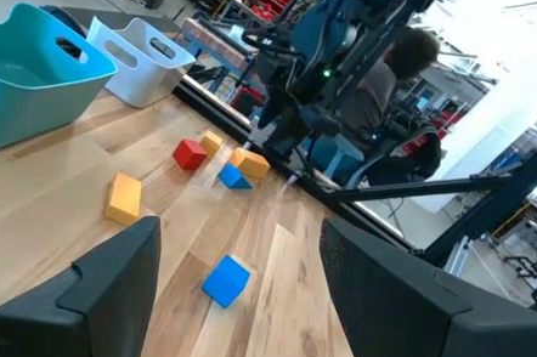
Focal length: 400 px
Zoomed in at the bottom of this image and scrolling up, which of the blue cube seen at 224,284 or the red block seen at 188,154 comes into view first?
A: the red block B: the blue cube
B
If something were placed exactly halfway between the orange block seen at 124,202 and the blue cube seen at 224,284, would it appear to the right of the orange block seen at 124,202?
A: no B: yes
B
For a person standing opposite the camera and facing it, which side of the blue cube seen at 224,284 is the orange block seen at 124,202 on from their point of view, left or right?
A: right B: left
A
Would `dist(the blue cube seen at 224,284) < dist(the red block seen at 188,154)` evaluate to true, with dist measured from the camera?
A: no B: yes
B
